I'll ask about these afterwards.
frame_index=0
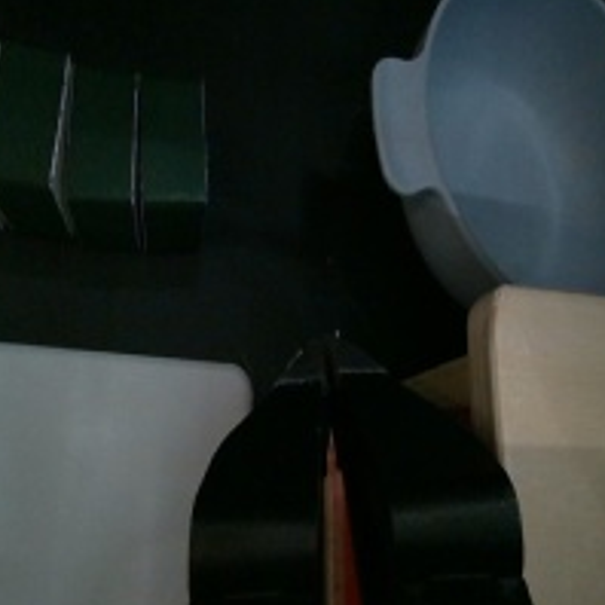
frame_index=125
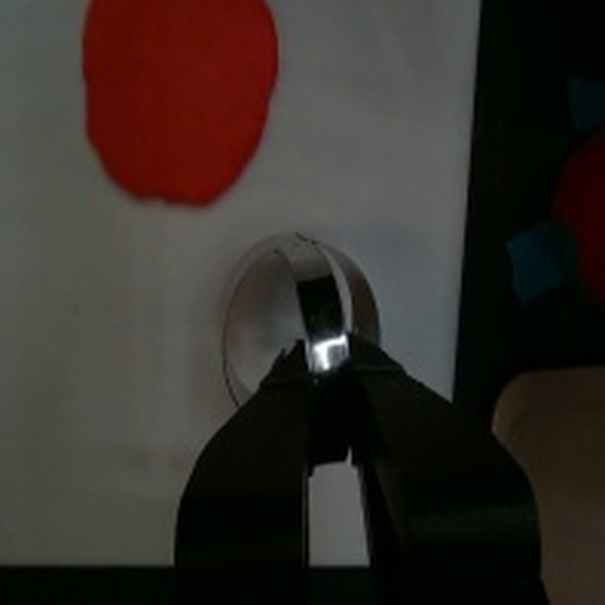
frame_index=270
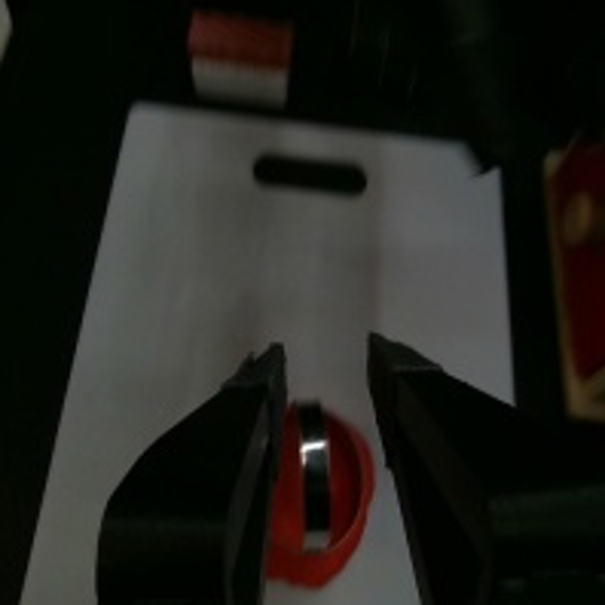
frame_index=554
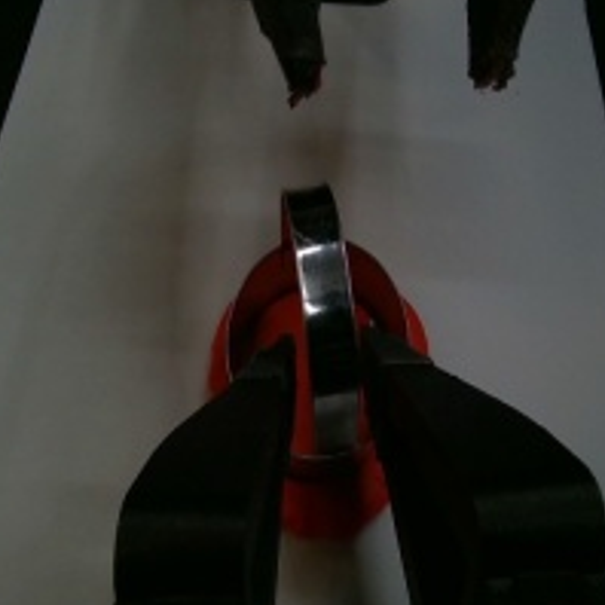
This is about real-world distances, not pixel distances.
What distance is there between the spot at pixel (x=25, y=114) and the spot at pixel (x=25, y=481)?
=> 12.8cm
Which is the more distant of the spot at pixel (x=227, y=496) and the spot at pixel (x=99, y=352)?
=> the spot at pixel (x=99, y=352)
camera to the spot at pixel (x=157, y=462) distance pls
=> 8.2cm
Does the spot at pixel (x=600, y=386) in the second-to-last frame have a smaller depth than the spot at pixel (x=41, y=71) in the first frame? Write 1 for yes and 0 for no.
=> 0
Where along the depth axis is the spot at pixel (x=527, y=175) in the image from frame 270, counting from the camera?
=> 34.9cm
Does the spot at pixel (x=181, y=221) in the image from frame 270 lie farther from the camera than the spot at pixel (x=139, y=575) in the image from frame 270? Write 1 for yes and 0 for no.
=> 1
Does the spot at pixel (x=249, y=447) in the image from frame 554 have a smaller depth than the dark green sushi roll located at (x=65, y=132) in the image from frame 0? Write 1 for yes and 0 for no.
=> 1
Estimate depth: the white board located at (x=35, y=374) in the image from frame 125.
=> 21.0cm
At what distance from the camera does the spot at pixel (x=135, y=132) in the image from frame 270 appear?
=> 34.7cm
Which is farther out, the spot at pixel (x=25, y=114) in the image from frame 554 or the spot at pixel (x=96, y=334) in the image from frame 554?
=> the spot at pixel (x=25, y=114) in the image from frame 554
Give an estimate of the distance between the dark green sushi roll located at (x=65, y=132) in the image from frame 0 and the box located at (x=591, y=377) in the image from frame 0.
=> 16.9cm
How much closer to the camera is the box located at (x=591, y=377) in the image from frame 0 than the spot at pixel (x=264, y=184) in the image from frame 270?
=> 22.0cm
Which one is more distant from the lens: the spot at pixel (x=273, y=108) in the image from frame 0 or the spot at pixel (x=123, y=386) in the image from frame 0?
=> the spot at pixel (x=273, y=108) in the image from frame 0
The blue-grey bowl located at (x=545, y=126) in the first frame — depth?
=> 25.0cm
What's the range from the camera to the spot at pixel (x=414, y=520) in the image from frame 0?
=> 7.1cm
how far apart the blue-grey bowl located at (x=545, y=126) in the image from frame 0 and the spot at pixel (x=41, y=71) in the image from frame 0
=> 23.5cm
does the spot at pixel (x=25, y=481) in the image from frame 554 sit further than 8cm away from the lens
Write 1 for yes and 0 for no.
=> 1
